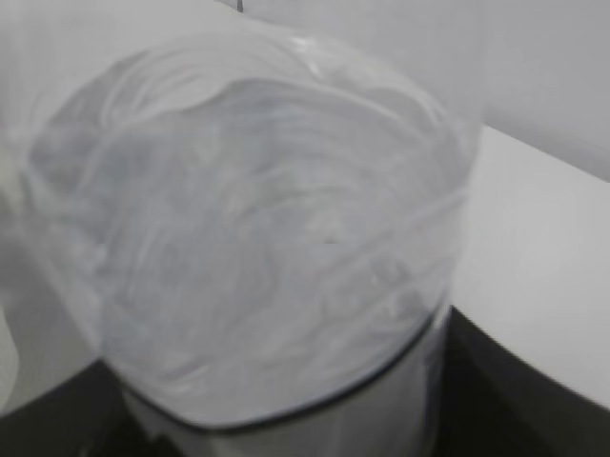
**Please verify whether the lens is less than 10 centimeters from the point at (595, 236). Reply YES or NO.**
NO

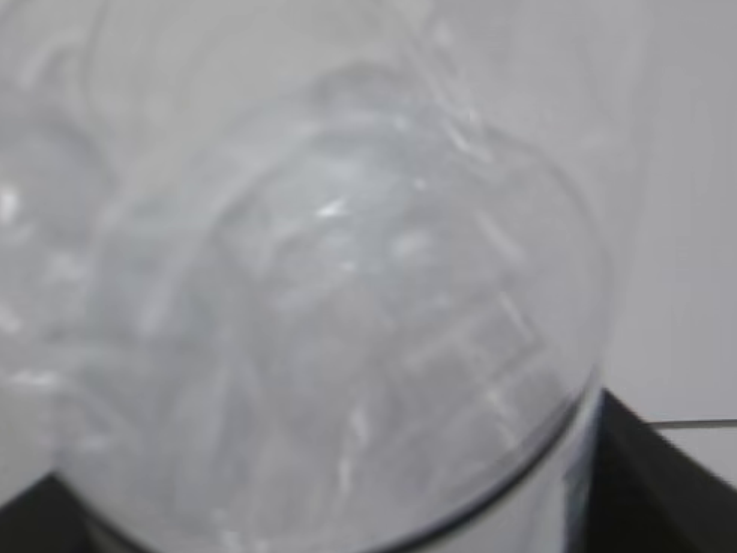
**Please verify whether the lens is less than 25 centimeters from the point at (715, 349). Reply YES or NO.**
NO

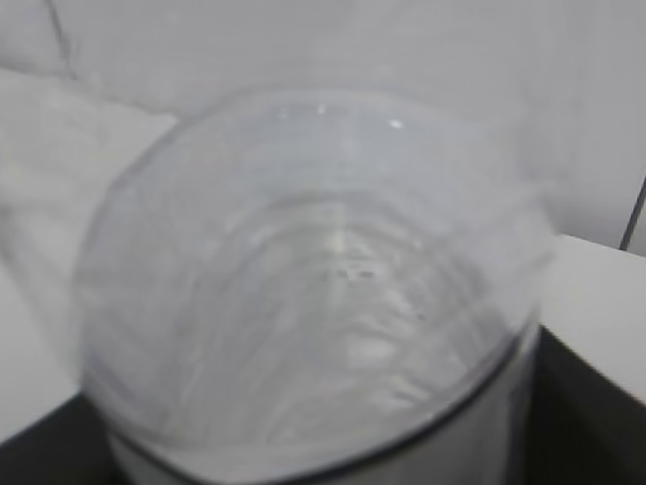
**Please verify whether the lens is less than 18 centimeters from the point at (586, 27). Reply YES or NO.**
NO

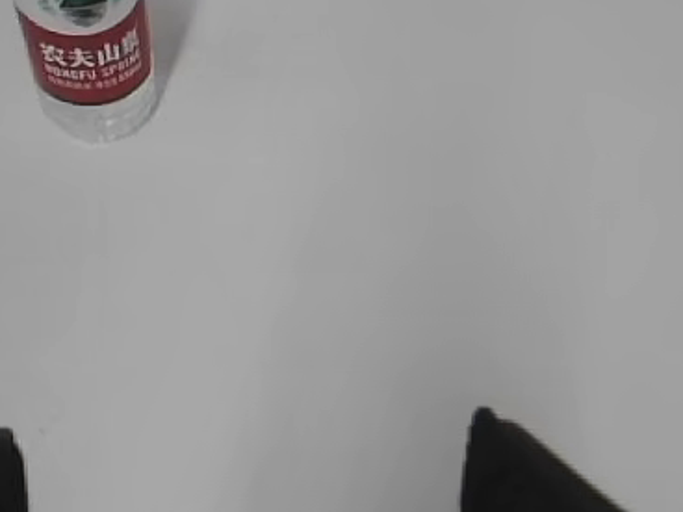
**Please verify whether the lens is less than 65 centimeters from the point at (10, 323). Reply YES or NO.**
YES

